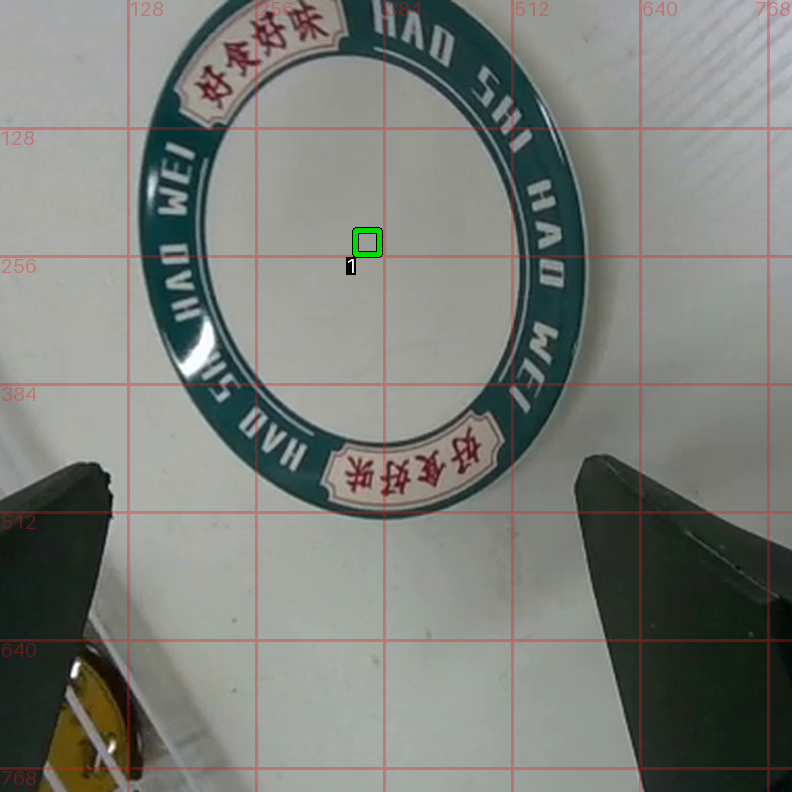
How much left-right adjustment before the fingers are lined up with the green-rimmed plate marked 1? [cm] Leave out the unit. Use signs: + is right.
0.5

